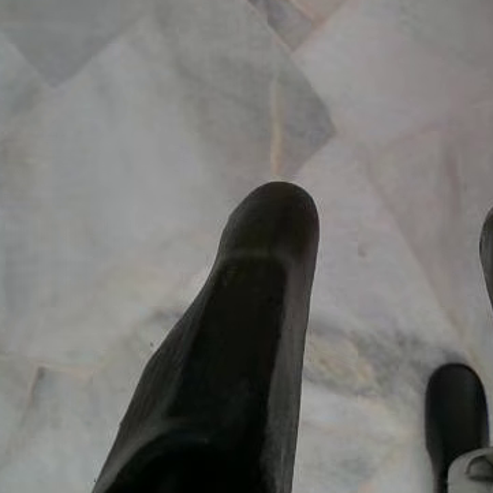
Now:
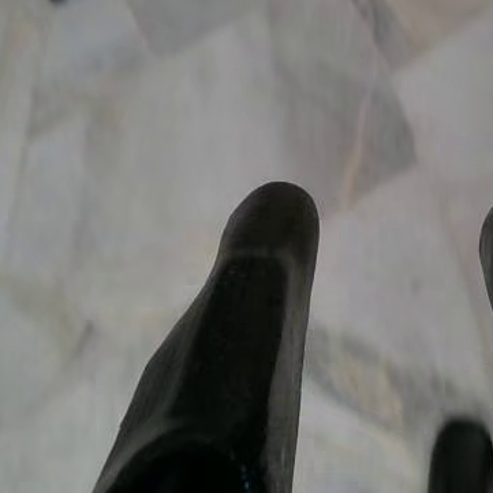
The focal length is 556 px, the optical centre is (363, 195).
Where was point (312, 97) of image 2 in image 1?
[219, 93]
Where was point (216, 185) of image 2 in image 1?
[142, 200]
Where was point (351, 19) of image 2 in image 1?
[242, 9]
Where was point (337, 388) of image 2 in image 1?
[308, 368]
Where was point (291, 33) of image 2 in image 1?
[185, 34]
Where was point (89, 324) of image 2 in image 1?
[40, 370]
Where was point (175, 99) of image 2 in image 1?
[80, 123]
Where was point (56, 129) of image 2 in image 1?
out of view
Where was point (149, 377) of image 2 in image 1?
on the gripper
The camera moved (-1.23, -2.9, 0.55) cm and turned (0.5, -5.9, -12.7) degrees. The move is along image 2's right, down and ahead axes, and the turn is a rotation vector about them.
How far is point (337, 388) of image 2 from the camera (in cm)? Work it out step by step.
In image 1: (308, 368)
Lens distortion: small
Without the rotation = (308, 368) rotated by (-0.5, 5.9, 12.7) degrees = (328, 362)
Shift in y = 362 − 388 = -26 px
Pixels from centre = 362 − 195 = 167 px
Depth = (focal length × move down − pixels from centre × move ahead) / shift = (556 × (-2.9) − 167 × 0.55) / (-26) = (-1612.4 − 91.85) / (-26) = -1704.25 / (-26) = 65.5 cm
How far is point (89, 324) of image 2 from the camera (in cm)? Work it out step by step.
In image 1: (40, 370)
Lens distortion: small
Without the rotation = (40, 370) rotated by (-0.5, 5.9, 12.7) degrees = (83, 300)
Shift in y = 300 − 324 = -24 px
Pixels from centre = 300 − 195 = 105 px
Depth = (focal length × move down − pixels from centre × move ahead) / shift = (556 × (-2.9) − 105 × 0.55) / (-24) = (-1612.4 − 57.75) / (-24) = -1670.15 / (-24) = 69.6 cm
